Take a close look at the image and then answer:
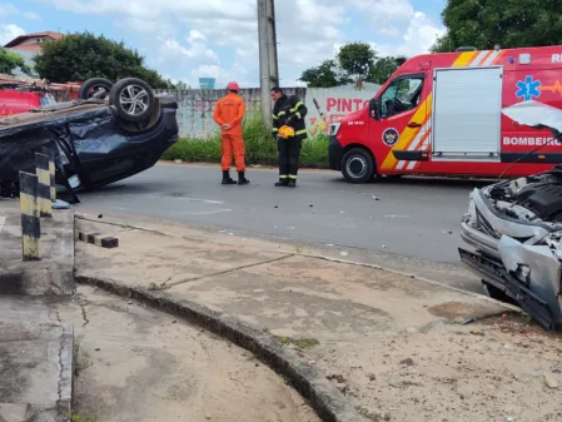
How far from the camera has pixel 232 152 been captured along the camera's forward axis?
44.0 feet

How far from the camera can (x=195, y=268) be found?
574cm

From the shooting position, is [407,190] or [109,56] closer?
[407,190]

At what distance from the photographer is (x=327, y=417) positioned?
10.1 feet

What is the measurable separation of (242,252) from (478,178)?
7768 millimetres

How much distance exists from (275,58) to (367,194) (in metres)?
6.31

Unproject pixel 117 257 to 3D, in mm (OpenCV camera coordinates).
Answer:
(-1478, 418, 6313)

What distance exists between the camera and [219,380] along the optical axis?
3.66 m

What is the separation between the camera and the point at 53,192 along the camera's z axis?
8526 mm

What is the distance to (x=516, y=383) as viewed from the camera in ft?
10.6

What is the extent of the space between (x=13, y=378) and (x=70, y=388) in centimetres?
31

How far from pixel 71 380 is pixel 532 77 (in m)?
9.45

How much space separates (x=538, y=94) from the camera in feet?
35.1

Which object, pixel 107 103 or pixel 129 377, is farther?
pixel 107 103

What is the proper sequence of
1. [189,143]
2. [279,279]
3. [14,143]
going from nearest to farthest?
[279,279] → [14,143] → [189,143]

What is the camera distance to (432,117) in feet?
38.0

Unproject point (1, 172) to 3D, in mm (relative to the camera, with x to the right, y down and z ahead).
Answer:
(-3980, -564, 10098)

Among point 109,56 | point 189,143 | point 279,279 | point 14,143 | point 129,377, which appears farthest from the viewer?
point 109,56

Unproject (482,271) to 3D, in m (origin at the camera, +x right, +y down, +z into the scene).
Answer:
(1.34, 0.40, 4.38)

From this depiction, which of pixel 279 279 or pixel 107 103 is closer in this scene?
pixel 279 279

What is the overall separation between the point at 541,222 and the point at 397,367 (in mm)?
1299

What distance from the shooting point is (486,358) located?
354 cm

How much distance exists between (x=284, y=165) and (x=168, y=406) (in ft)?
29.2
